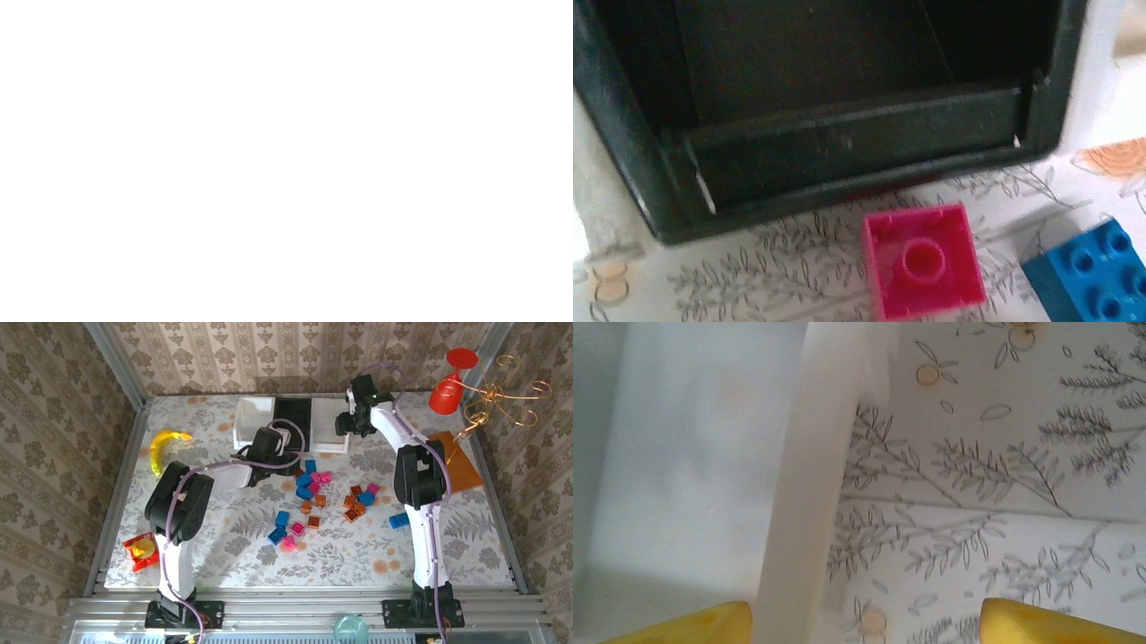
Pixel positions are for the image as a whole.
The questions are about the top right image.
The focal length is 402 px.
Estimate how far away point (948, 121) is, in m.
0.11
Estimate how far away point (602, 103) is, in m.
0.08
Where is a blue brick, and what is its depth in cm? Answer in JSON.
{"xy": [1106, 297], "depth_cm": 12.6}
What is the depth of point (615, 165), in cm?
8.5
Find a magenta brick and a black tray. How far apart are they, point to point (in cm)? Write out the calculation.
Magenta brick: at (919, 260), depth ≈ 12.4 cm
Black tray: at (851, 147), depth ≈ 10.6 cm
Offset across the image ≈ 3.7 cm
Depth offset = 12.4 - 10.6 = 1.8 cm
Distance = √(offset across the image² + depth offset²) = √(3.7² + 1.8²) = 4.1 cm
